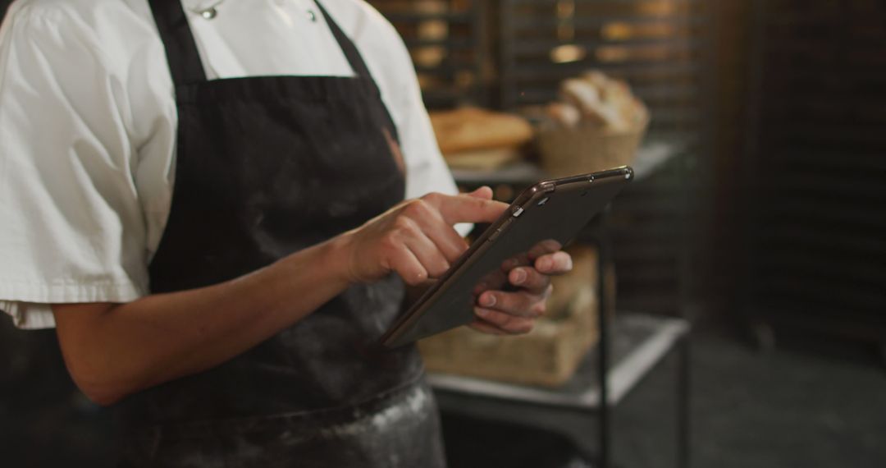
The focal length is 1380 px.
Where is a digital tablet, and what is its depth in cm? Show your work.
Position in the image: (509, 250)
Edge pixels: (386, 346), (627, 167)
Span in pixels = √((627 − 386)² + (346 − 167)²) = 300 px
Real span ≈ 24.0 cm
Depth = focal length × real span / span in pixels = 1380 × 24.0 / 300 = 110.4 cm
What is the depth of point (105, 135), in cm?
113.1
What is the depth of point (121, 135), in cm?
113.4
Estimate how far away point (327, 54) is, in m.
1.31
